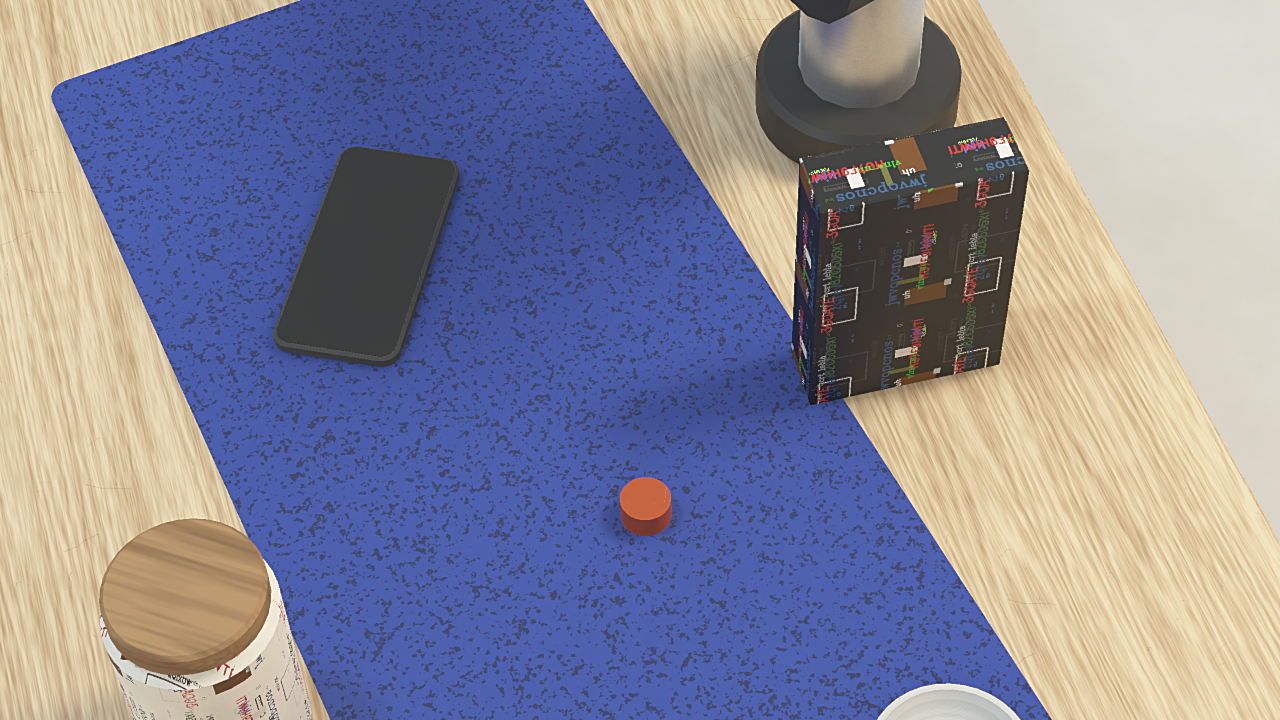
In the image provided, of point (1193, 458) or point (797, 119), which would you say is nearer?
point (1193, 458)

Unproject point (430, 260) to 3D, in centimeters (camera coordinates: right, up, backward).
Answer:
(-11.3, 5.4, -134.0)

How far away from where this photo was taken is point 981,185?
117.2 cm

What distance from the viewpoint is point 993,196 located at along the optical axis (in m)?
1.181

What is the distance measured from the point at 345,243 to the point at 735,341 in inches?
8.63

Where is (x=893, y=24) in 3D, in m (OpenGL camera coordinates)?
(0.134, 0.177, -1.312)

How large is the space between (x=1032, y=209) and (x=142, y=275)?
1.594 ft

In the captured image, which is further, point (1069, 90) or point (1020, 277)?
point (1069, 90)

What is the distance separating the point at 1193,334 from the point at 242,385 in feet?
3.442

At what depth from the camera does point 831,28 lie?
1318 mm

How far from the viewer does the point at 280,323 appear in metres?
1.312

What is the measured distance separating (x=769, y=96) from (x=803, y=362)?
17.4 centimetres

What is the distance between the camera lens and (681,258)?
4.405 ft

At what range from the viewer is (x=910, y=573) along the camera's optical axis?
1.220 metres

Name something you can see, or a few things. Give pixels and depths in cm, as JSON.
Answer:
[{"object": "phone", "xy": [367, 257], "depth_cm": 133.8}, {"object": "box", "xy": [905, 258], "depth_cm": 120.2}]

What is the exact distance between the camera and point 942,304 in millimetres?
1239

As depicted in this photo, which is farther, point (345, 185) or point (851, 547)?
point (345, 185)

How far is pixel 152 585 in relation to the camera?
3.522ft
